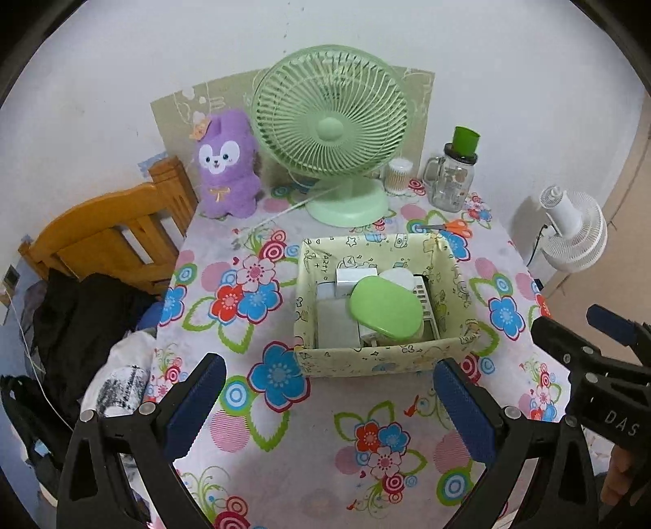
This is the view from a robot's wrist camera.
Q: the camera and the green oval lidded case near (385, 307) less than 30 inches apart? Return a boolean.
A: True
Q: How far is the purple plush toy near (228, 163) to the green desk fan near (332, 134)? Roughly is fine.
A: About 9 inches
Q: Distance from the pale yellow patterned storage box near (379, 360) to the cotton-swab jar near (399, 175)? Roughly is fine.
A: About 16 inches
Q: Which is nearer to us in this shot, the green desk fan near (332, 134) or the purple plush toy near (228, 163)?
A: The green desk fan
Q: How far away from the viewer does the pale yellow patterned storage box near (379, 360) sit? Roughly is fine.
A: About 9 inches
